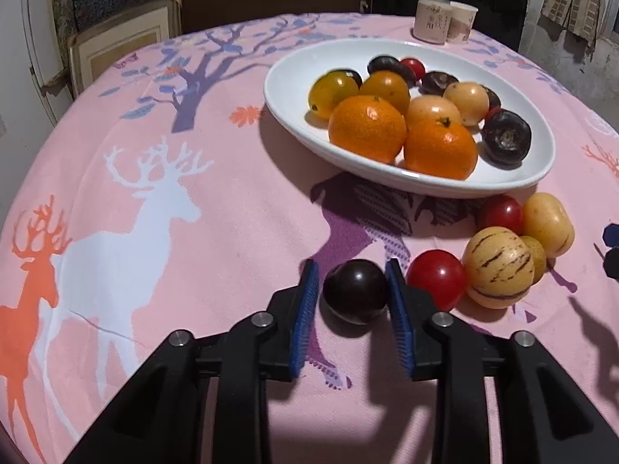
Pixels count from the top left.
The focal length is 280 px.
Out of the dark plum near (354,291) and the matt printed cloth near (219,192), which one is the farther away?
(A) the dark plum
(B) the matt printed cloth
B
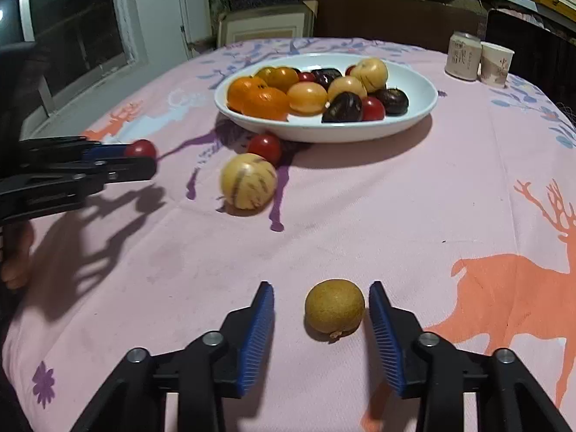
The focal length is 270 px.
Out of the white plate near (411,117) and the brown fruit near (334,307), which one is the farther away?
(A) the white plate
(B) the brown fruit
A
